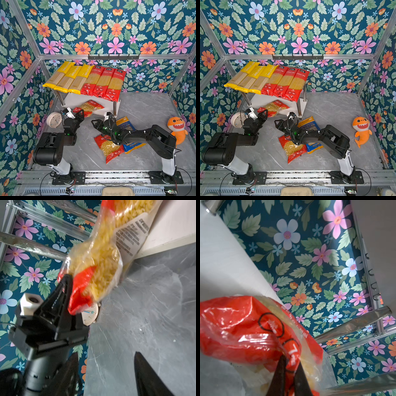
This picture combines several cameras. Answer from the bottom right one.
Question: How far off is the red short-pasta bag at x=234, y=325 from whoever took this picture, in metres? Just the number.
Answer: 0.084

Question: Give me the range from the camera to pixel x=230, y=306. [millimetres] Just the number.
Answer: 85

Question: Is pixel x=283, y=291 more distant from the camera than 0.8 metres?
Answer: No

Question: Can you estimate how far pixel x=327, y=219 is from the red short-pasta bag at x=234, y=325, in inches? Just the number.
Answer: 15.8

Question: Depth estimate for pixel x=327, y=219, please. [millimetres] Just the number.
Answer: 360

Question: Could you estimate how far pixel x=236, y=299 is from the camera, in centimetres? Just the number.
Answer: 9.0

